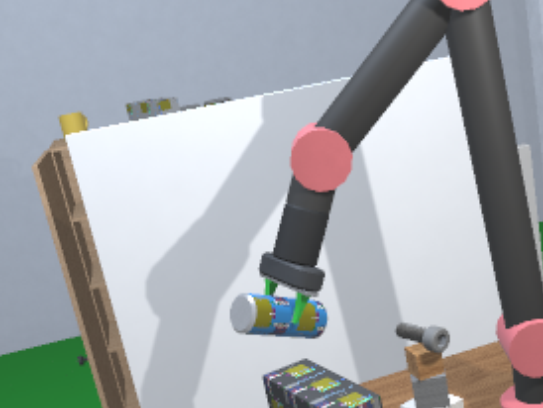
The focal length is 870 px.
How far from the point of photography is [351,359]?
1.58 metres

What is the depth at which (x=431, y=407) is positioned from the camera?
3.397ft

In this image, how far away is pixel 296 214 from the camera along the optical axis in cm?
112.0

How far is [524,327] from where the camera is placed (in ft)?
3.60

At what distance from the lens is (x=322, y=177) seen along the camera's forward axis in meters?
1.10

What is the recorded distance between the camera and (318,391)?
2.984 feet

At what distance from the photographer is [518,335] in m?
1.10

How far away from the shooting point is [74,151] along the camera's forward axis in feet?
4.63
